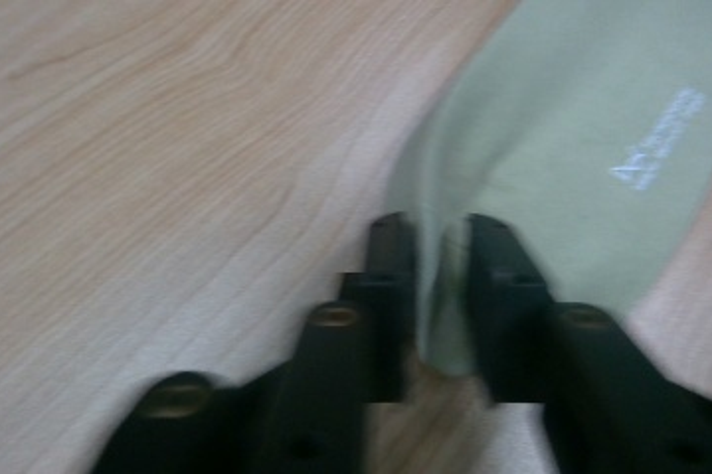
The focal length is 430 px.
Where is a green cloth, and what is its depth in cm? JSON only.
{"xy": [568, 143], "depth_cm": 11.3}
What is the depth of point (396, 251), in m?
0.087
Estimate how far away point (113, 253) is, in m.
0.120
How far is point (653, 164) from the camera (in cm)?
11.2
